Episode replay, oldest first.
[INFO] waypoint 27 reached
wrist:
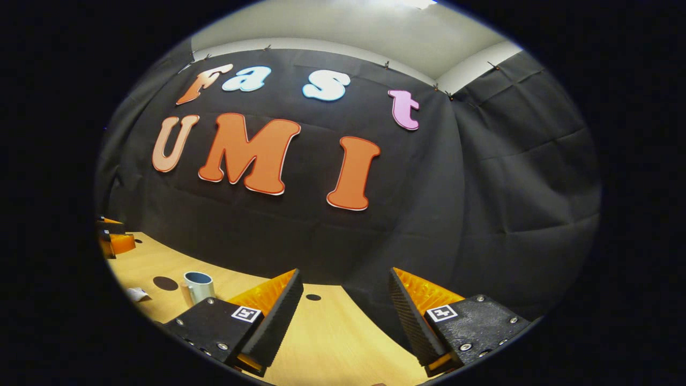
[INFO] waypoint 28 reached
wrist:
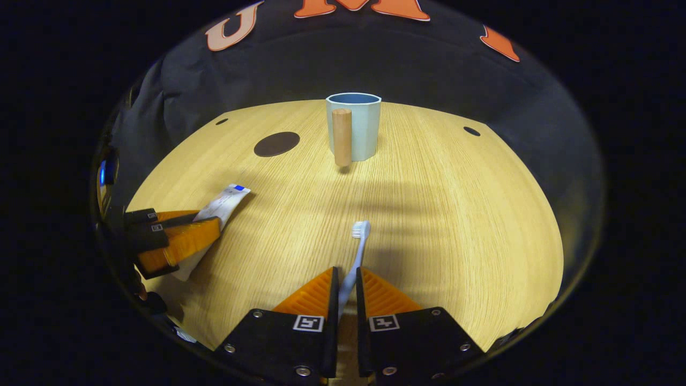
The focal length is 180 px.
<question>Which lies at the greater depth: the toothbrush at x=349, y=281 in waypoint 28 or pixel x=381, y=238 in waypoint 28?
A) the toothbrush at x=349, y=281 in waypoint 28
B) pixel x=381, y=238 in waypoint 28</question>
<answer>B</answer>
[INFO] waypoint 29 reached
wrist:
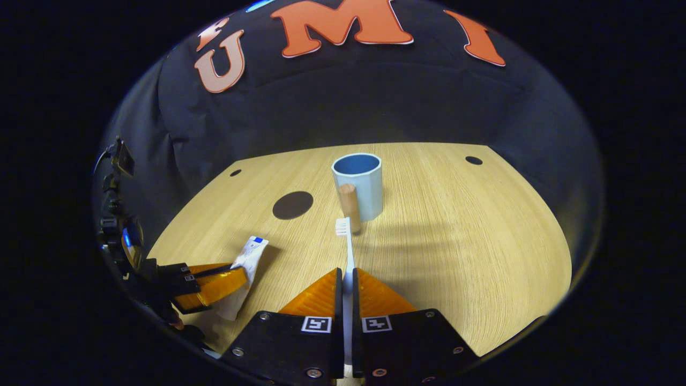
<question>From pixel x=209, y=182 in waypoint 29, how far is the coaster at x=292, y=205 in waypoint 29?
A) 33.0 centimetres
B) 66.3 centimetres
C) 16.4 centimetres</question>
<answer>B</answer>
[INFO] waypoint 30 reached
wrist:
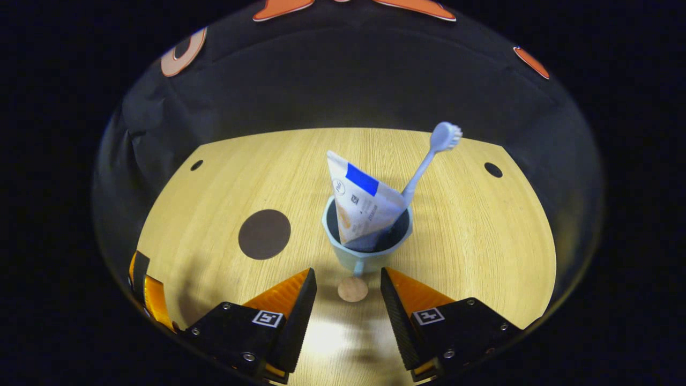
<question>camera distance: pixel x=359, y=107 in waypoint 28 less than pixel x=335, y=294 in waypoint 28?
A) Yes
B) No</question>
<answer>B</answer>
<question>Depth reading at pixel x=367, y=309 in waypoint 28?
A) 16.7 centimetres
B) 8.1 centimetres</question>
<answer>B</answer>
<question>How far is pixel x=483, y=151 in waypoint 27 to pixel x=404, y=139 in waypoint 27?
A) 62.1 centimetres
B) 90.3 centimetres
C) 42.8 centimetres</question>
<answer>C</answer>
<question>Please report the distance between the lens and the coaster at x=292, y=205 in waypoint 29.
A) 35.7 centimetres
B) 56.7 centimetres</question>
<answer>A</answer>
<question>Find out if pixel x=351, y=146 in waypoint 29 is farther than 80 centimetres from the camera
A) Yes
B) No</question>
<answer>B</answer>
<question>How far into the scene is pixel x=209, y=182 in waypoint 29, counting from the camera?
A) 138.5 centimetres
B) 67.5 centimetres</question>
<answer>B</answer>
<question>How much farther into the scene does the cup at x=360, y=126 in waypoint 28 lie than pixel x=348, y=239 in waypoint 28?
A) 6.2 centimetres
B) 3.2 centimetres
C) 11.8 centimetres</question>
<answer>B</answer>
